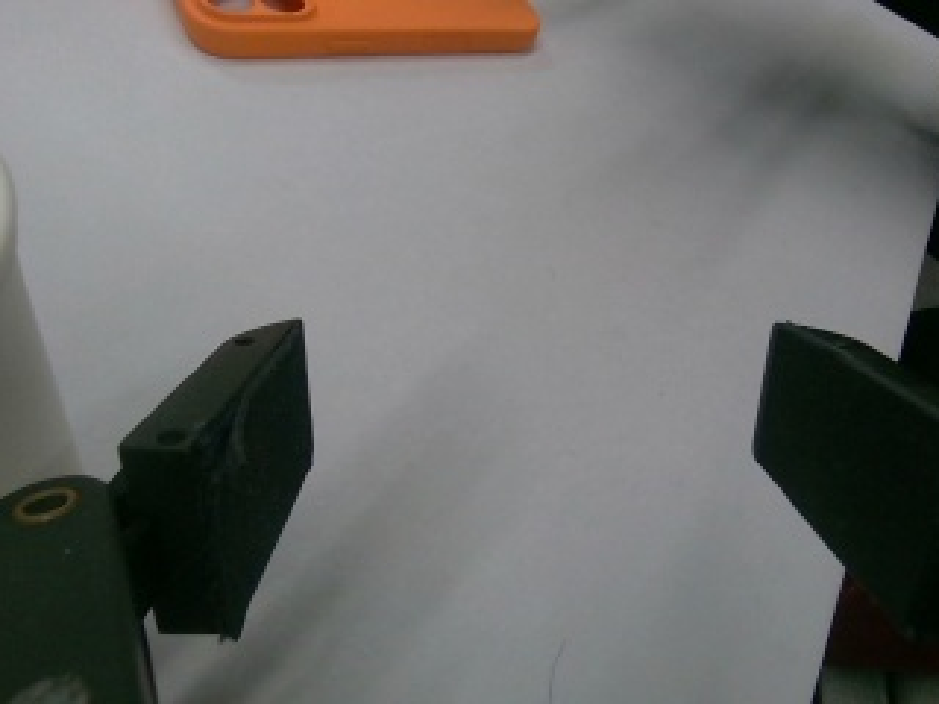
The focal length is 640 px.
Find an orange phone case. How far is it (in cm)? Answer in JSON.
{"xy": [479, 33], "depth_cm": 27.2}
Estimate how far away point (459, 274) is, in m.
0.200
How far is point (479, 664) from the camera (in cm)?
13.5
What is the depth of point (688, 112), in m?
0.304
